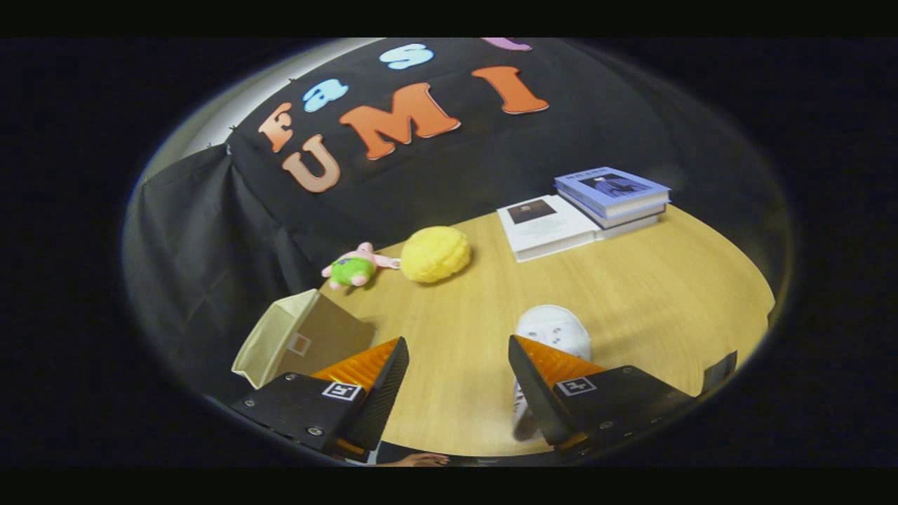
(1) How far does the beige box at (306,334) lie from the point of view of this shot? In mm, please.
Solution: 251 mm
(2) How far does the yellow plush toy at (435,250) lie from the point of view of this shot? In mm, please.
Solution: 390 mm
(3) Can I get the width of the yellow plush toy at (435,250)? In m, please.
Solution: 0.127 m
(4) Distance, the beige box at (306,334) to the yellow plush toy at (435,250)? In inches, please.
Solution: 10.1 in
